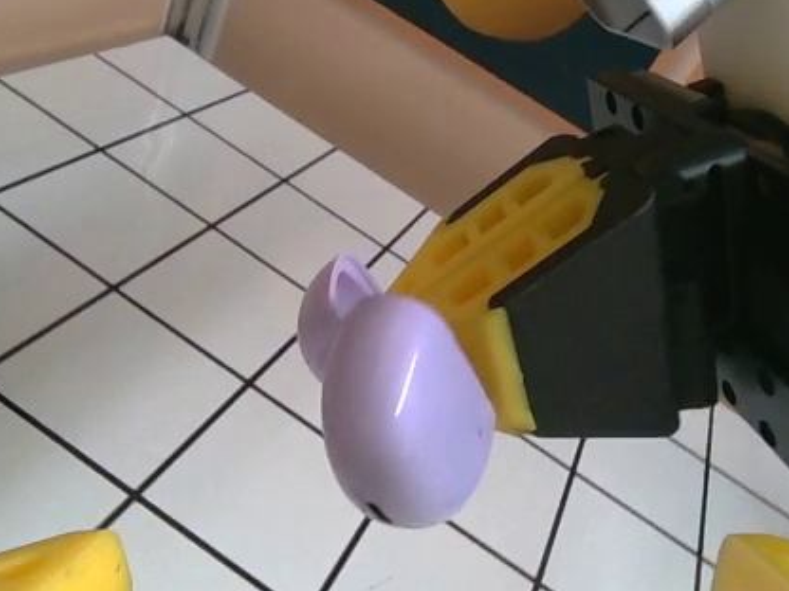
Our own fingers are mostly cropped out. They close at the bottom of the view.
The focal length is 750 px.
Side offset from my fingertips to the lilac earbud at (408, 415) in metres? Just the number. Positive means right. -0.002
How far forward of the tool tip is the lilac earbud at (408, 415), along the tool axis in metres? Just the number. 0.038
